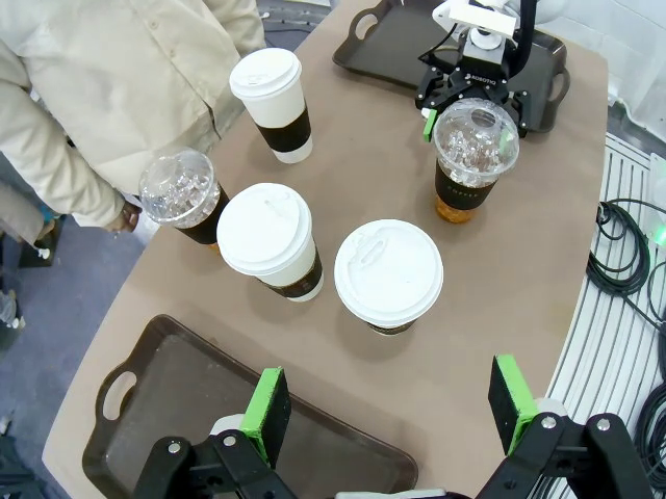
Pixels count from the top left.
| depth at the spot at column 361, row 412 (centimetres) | 41 |
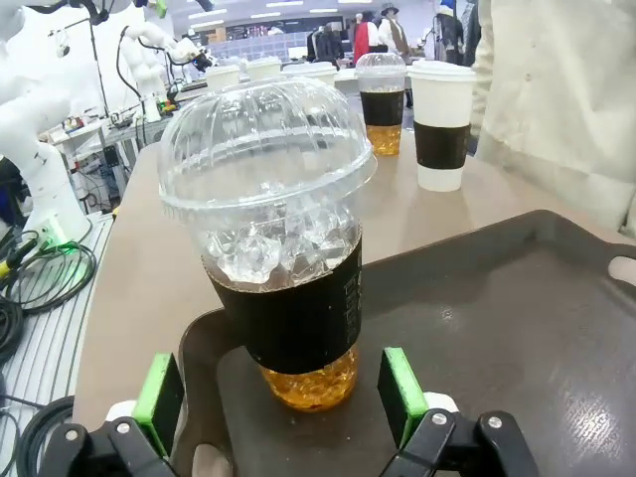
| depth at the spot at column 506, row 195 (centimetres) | 44 |
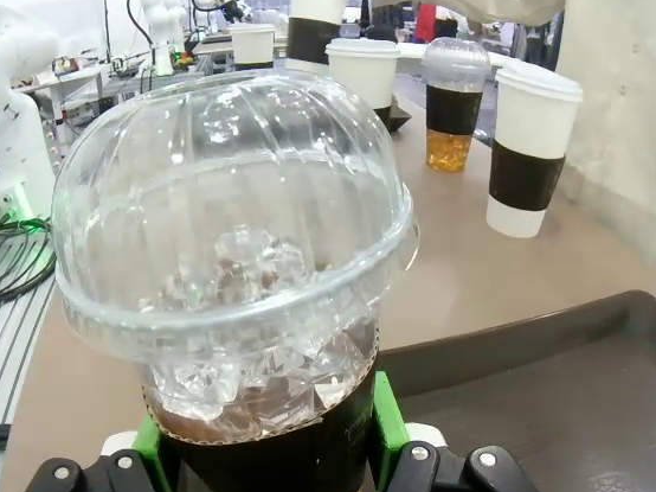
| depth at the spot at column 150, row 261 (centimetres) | 7 |
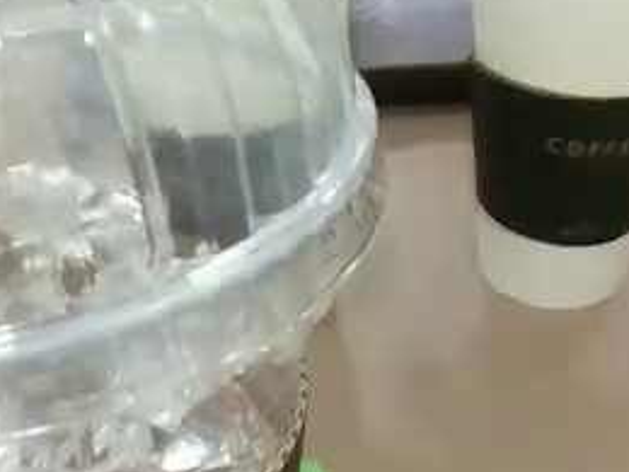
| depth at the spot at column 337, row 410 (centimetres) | 29 |
